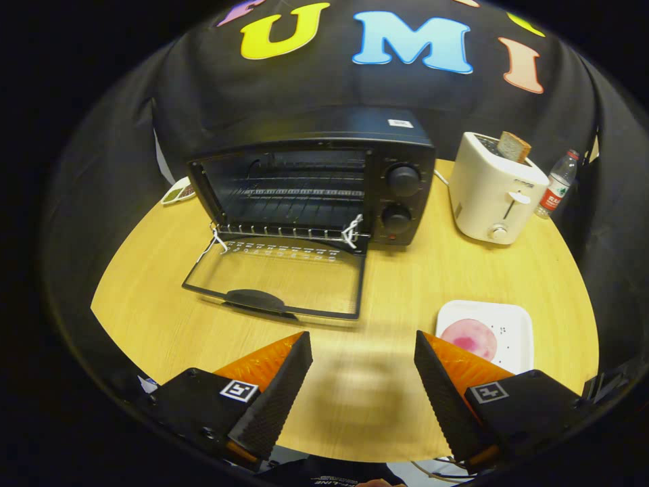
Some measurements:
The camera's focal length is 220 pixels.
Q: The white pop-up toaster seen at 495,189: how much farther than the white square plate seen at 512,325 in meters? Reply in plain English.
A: From the viewpoint, the white pop-up toaster seen at 495,189 is farther than the white square plate seen at 512,325 by approximately 0.042 meters.
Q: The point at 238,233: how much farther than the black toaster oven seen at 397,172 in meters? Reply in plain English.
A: From the viewpoint, the point at 238,233 is farther than the black toaster oven seen at 397,172 by approximately 0.145 meters.
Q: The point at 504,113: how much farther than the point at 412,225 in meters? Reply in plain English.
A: From the viewpoint, the point at 504,113 is farther than the point at 412,225 by approximately 0.106 meters.
